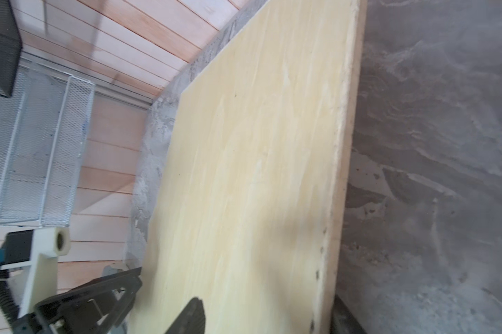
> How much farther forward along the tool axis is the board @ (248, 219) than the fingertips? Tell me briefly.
0.04 m in the pointing direction.
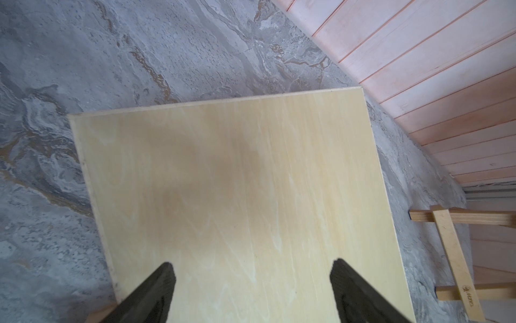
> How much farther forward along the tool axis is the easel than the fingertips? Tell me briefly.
0.12 m in the pointing direction.
